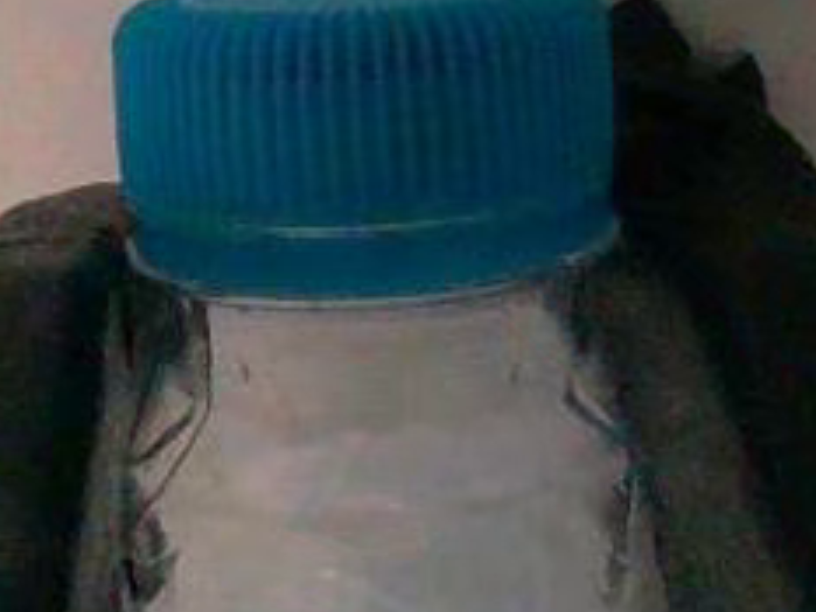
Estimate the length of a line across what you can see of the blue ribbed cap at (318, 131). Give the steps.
Real size ≈ 2.8 cm
Edges: (120, 131), (611, 131)
Size in the image = 611 - 120 = 491 px
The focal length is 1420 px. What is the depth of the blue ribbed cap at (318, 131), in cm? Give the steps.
Depth = focal length · real size / size in the image = 1420 · 2.8 / 491 = 8.1 cm
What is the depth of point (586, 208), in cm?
8.0
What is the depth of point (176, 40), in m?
0.080
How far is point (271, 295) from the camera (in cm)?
7.9
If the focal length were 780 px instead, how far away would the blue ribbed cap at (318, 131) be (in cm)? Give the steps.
Depth = focal length · real size / size in the image = 780 · 2.8 / 491 = 4.4 cm
